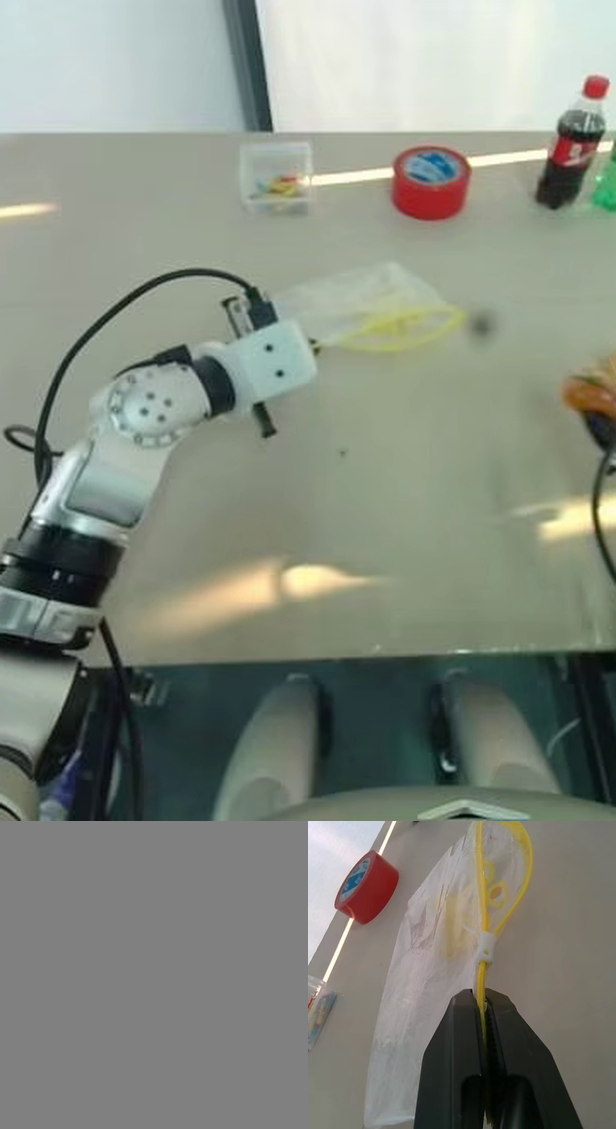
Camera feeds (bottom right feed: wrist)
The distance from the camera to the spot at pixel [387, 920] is 13.7 inches.
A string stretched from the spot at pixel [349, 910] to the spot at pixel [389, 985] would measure 7.7 inches.
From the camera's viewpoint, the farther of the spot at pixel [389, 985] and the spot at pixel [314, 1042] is the spot at pixel [314, 1042].
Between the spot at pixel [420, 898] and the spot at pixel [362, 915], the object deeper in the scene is the spot at pixel [362, 915].
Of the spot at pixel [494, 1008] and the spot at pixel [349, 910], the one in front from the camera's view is the spot at pixel [494, 1008].
